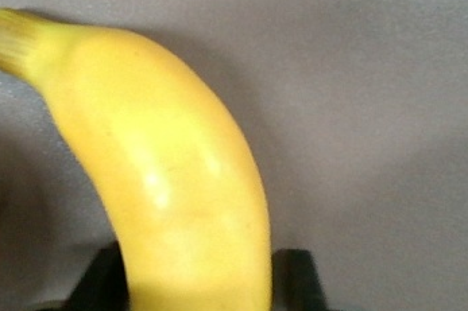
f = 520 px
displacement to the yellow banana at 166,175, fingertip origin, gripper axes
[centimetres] Head 0.5 centimeters to the left, 4.9 centimeters up and 4.1 centimeters back.
